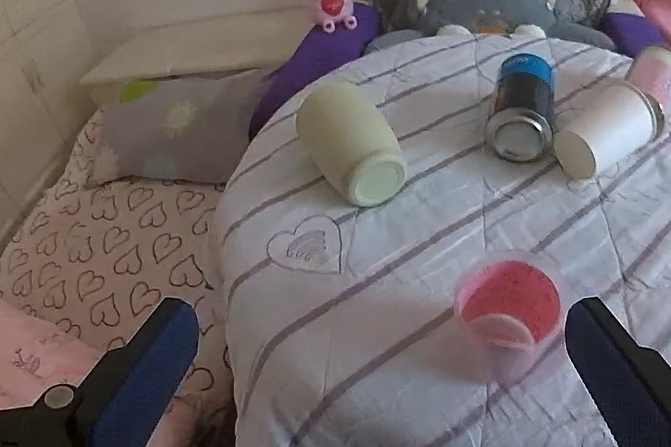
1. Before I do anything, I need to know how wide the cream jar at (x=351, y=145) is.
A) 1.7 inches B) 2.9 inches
B
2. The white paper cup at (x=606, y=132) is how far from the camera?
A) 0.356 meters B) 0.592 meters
A
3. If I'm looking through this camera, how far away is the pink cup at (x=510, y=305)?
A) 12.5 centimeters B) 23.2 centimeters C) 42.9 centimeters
B
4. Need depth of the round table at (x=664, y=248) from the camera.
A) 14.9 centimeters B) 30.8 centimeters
B
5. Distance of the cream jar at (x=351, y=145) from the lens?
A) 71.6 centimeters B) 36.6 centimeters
B
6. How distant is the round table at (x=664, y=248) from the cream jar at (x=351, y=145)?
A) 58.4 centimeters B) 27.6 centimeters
B
